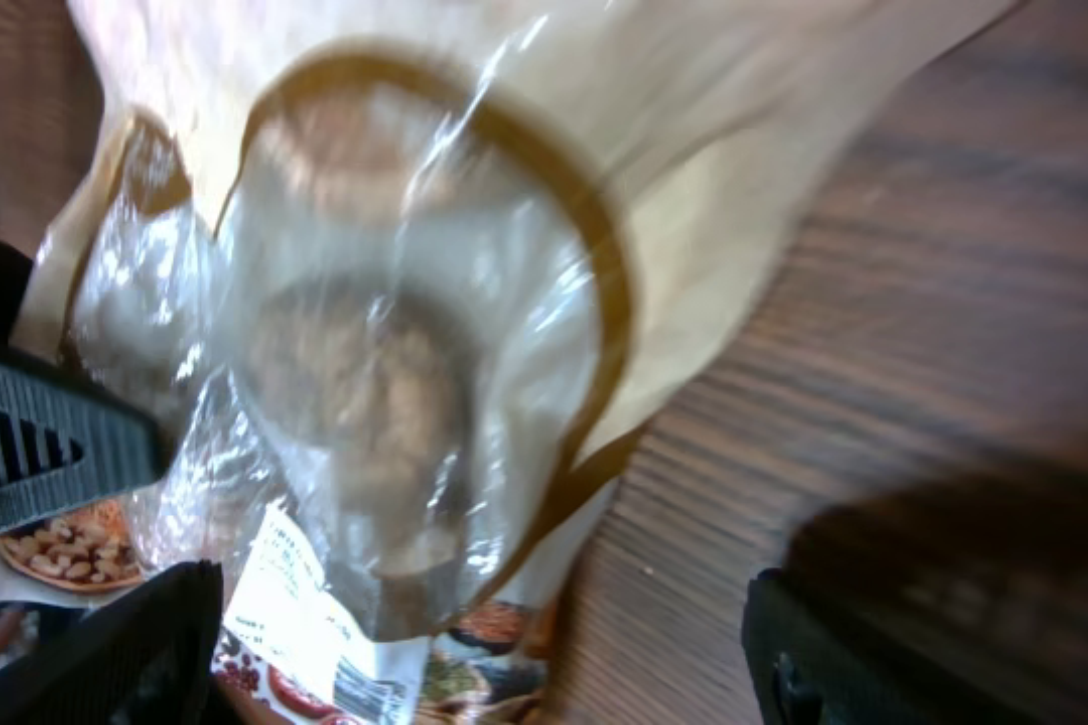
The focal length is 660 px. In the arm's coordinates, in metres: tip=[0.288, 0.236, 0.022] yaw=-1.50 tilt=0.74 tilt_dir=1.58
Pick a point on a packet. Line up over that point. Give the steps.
Packet: pixel (422, 228)
Spot straight below the gripper: (605, 507)
Gap right in the picture ≈ -0.035 m
Gap up in the picture ≈ 0.047 m
Picture right, in the arm's axes = (cos(yaw), sin(yaw)) = (cos(-1.50), sin(-1.50)) = (0.071, -0.997)
Picture up, in the arm's axes = (-sin(yaw), cos(yaw)) = (0.997, 0.071)
Move = gap right × picture right + gap up × picture up = -0.035 × (0.071, -0.997) + 0.047 × (0.997, 0.071) = (0.044, 0.038) m
Target = tip + move = (0.288, 0.236) + (0.044, 0.038) = (0.332, 0.274) m
Distance to move = √(0.044² + 0.038²) = 0.058 m
Lined up before moving (within 0.02 m)? 0.058 ≥ 0.02, so no
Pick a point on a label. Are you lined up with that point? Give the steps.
Label: pixel (359, 673)
Spot straight below the gripper: (605, 507)
Gap right in the picture ≈ -0.033 m
Gap up in the picture ≈ -0.039 m
Picture right, in the arm's axes = (cos(yaw), sin(yaw)) = (cos(-1.50), sin(-1.50)) = (0.071, -0.997)
Picture up, in the arm's axes = (-sin(yaw), cos(yaw)) = (0.997, 0.071)
Move = gap right × picture right + gap up × picture up = -0.033 × (0.071, -0.997) + (-0.039) × (0.997, 0.071) = (-0.041, 0.030) m
Target = tip + move = (0.288, 0.236) + (-0.041, 0.030) = (0.247, 0.266) m
Distance to move = √((-0.041)² + 0.030²) = 0.051 m
Lined up (within 0.02 m)? 0.051 ≥ 0.02, so no
